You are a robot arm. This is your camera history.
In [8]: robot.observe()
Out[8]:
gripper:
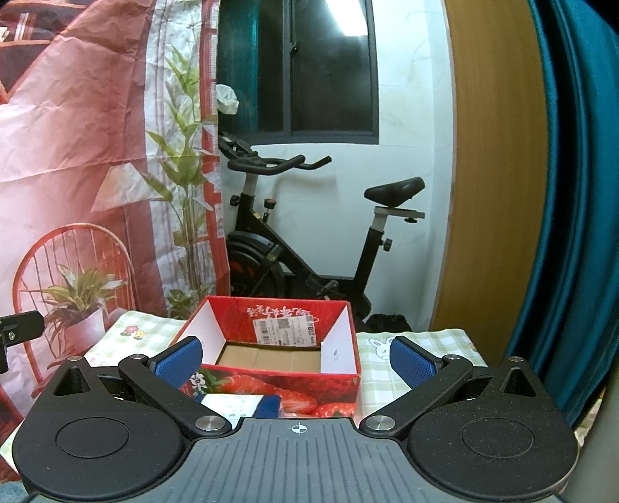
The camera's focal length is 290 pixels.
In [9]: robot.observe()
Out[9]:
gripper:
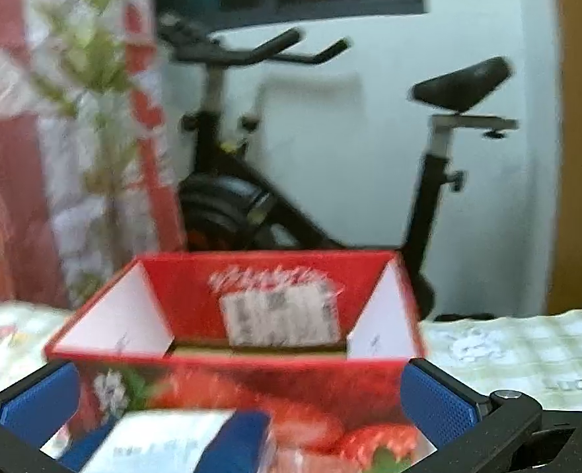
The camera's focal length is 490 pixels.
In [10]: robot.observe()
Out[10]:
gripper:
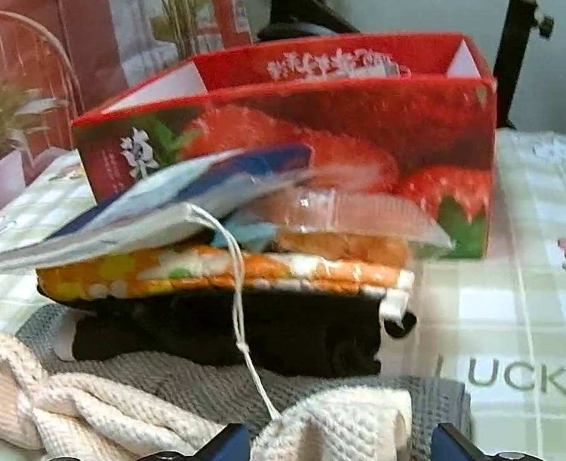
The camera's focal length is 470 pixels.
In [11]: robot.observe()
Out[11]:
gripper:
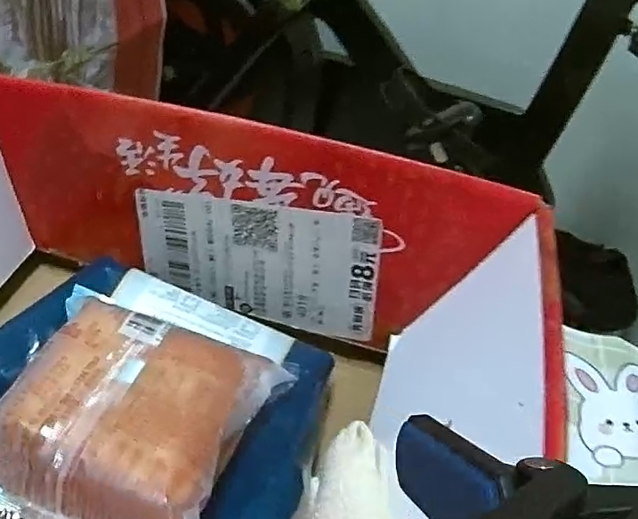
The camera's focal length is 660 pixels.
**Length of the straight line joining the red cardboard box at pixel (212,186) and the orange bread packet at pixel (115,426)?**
approximately 15 centimeters

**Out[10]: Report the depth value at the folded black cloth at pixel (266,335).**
approximately 22 centimeters

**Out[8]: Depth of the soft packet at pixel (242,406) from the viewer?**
approximately 36 centimeters

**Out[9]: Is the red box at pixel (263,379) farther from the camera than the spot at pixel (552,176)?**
no

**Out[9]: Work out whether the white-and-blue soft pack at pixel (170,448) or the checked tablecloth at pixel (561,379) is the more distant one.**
the checked tablecloth

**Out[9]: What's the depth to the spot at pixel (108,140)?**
approximately 99 centimeters

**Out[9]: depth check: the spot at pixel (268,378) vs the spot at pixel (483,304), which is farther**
the spot at pixel (483,304)

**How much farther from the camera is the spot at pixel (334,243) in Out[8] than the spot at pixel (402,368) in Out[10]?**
123 centimeters

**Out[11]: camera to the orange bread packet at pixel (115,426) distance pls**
approximately 22 centimeters

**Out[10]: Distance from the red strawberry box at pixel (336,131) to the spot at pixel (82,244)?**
approximately 17 centimeters

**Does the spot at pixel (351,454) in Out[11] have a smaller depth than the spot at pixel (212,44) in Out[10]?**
yes

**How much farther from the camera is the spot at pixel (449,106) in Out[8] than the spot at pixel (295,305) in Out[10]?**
59 centimeters

